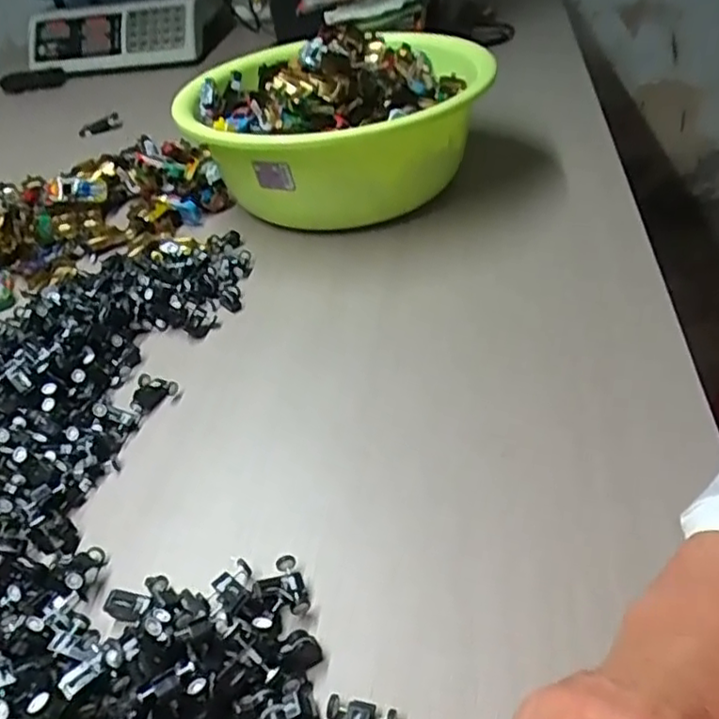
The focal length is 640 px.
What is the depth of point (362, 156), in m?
0.650
